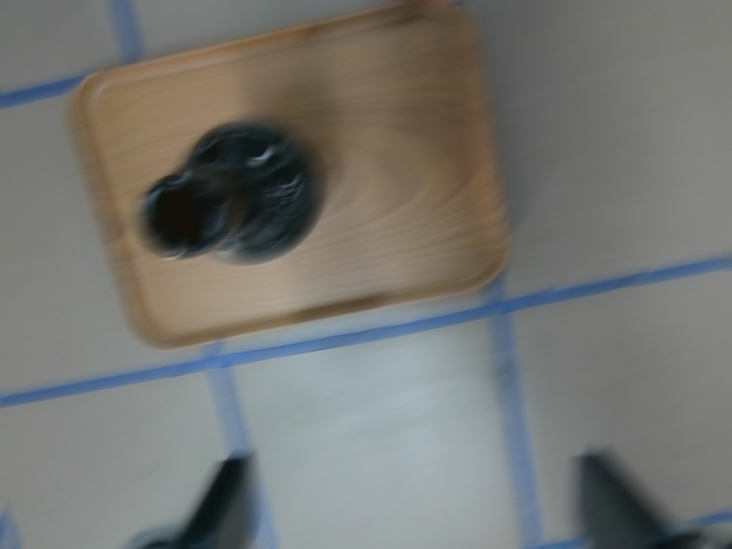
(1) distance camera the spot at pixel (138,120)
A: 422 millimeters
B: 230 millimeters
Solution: A
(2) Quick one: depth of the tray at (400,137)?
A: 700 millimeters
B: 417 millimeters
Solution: B
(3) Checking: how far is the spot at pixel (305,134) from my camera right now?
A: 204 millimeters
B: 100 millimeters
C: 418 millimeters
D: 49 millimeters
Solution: C
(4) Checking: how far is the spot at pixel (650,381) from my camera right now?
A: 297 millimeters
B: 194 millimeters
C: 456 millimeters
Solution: C
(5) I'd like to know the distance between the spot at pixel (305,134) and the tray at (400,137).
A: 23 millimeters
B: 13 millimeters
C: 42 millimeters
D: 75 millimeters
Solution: D
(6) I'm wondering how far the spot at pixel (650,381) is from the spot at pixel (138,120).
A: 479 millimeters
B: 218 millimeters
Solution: A
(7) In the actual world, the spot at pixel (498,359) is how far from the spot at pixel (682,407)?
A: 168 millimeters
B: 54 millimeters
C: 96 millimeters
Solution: A
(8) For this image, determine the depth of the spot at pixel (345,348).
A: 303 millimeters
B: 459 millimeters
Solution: B
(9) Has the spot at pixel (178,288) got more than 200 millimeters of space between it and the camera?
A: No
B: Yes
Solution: B
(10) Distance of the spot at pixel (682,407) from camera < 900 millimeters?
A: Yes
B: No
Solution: A
